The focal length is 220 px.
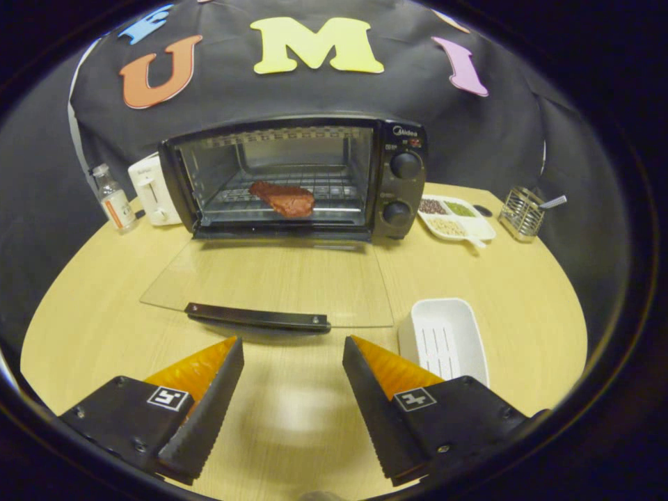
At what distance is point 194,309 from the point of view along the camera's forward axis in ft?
0.572

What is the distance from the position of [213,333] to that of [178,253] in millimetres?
195

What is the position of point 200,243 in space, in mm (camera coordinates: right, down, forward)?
(-222, -15, 327)

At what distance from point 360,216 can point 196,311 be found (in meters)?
0.252

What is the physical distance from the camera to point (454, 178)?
0.656 m

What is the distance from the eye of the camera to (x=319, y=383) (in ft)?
0.534

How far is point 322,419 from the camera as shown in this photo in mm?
131

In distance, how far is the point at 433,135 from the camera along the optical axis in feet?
1.815

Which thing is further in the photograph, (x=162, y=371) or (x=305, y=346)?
(x=305, y=346)

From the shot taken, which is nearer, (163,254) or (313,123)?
(313,123)

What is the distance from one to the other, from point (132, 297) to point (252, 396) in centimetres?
23.9

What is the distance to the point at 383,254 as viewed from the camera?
32.2 centimetres

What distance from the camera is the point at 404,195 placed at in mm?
271

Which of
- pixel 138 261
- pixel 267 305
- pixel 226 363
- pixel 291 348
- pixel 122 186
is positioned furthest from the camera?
pixel 122 186

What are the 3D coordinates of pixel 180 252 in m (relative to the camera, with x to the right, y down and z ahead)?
(-0.250, 0.002, 0.307)

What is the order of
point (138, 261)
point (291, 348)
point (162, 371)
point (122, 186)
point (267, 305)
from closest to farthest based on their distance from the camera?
point (162, 371) < point (291, 348) < point (267, 305) < point (138, 261) < point (122, 186)

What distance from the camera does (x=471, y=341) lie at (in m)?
0.166

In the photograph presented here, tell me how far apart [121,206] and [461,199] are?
0.828 metres

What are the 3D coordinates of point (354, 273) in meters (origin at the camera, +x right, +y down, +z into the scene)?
(0.027, 0.033, 0.287)

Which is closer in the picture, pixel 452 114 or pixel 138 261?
pixel 138 261

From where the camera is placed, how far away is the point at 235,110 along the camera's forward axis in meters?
0.460

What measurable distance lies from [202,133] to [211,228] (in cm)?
16.7

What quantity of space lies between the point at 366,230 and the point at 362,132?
15.1 centimetres
